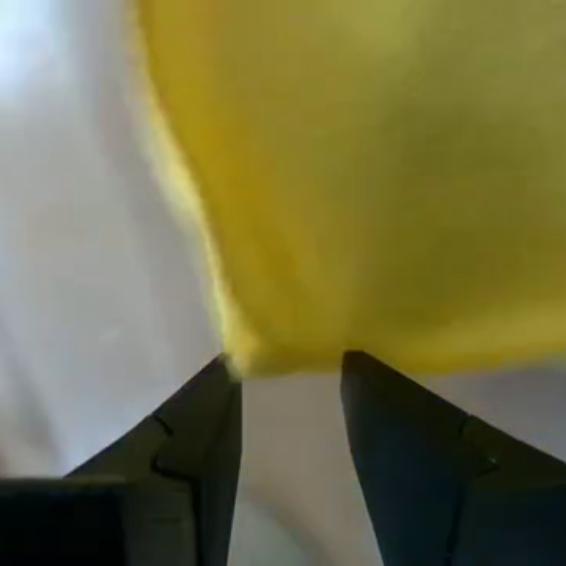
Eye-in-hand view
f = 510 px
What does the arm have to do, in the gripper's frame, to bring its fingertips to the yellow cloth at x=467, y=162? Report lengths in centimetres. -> right by 2.9 centimetres, up by 4.5 centimetres, back by 0.1 centimetres
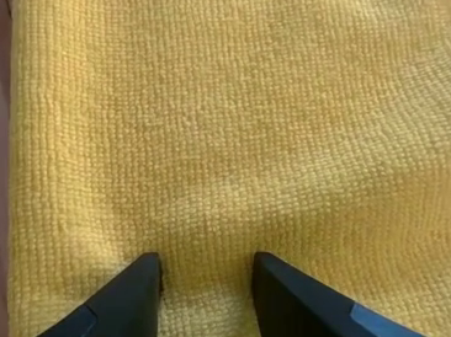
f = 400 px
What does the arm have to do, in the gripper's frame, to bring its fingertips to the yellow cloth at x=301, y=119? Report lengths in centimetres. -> right by 2.7 centimetres, up by 3.8 centimetres, forward by 2.1 centimetres
